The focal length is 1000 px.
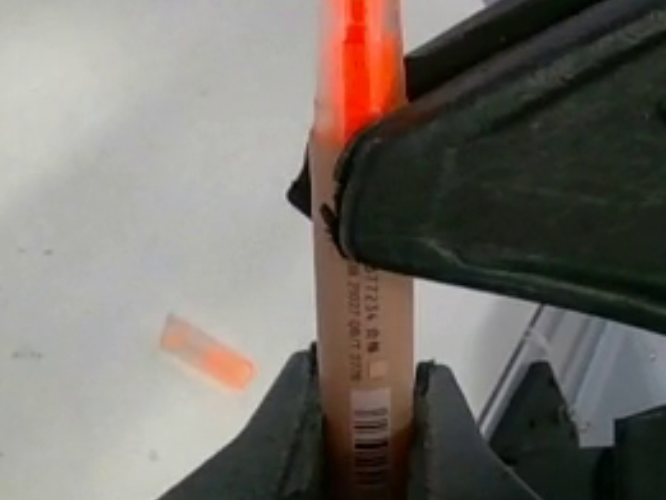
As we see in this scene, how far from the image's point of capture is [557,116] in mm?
98

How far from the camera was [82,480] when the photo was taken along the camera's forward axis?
33.2 cm

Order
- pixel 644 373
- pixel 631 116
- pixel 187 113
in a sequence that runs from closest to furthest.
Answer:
pixel 631 116 < pixel 187 113 < pixel 644 373

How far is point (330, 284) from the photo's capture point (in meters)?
0.11

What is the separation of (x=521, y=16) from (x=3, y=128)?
254 millimetres

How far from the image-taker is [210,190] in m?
0.41

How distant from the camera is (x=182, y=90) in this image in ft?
1.32

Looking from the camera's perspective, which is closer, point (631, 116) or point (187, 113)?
point (631, 116)

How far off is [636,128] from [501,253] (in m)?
0.02

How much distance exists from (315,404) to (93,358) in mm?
238

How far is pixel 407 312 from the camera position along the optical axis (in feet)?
0.36

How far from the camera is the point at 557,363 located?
0.64 metres

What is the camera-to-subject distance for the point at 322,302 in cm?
11.0

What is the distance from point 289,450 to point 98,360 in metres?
0.25

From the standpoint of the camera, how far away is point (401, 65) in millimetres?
104

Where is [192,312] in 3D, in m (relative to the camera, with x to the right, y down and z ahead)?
(-0.053, 0.024, 0.386)

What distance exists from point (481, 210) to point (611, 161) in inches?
0.57

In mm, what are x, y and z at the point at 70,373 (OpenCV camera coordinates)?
(-86, 41, 336)

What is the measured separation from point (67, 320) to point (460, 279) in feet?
0.85

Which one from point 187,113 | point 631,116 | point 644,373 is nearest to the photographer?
point 631,116

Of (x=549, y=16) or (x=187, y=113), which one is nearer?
(x=549, y=16)

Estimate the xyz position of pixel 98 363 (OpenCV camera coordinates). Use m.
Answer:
(-0.079, 0.039, 0.346)

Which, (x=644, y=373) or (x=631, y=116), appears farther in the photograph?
(x=644, y=373)
